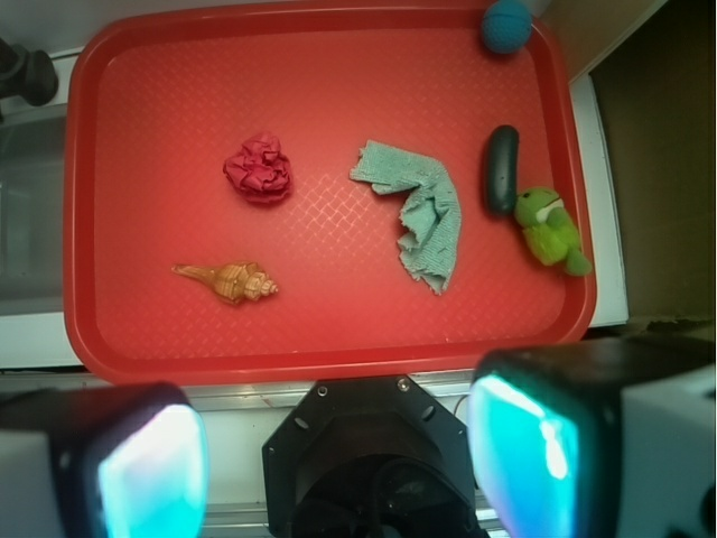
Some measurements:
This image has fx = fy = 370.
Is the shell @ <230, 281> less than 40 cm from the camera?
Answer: yes
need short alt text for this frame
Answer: Assorted small objects on a red tray
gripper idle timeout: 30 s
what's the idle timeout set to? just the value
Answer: 30 s
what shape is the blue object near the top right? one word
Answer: Sphere
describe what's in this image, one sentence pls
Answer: A top-down view of a red tray holding a crumpled red ball, a spiral seashell, a green cloth, a dark rounded cylinder, a green plush toy and a blue ball, with parts of the gripper at the bottom.
